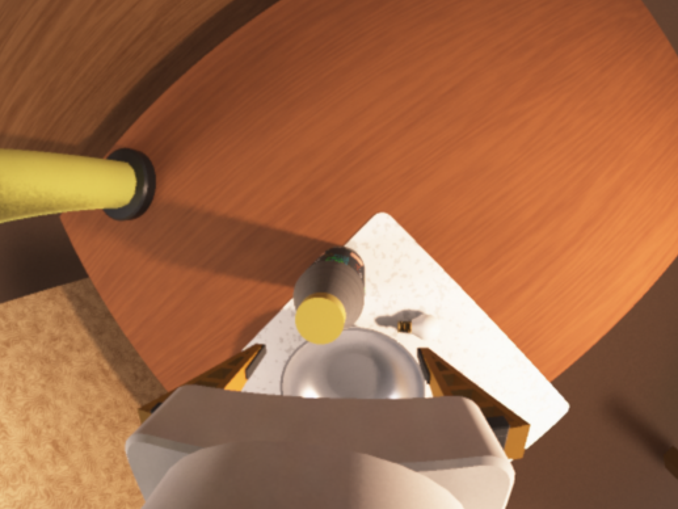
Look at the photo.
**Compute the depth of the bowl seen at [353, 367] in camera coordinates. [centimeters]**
37.7

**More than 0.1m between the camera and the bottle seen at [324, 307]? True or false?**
true

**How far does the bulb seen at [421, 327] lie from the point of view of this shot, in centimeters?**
34.1

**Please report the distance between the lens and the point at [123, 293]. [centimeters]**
39.7

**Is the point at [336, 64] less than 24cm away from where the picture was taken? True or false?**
false

